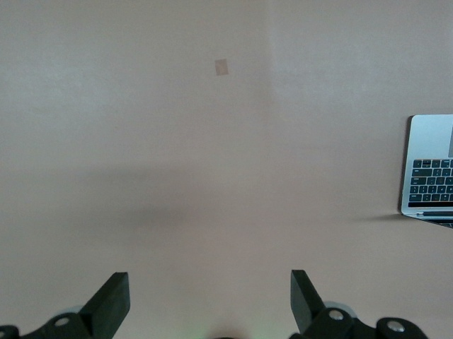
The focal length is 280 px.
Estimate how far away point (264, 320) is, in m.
0.664
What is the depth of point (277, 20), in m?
0.513
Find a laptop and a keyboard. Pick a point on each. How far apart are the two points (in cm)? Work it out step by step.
Laptop: pixel (427, 194), depth ~ 57.9 cm
Keyboard: pixel (432, 179), depth ~ 57.1 cm
Gap in the image plane ~ 3.2 cm
Depth gap = 57.9 - 57.1 = 0.8 cm
Total distance = sqrt(gap in the image plane**2 + depth gap**2) = sqrt(3.2**2 + 0.8**2) = 3.3 cm
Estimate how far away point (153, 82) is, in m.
0.545
